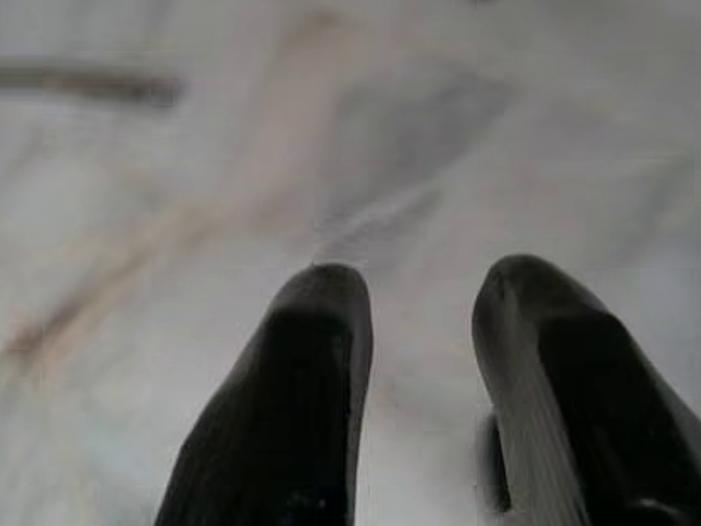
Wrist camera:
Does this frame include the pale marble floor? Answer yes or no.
Yes

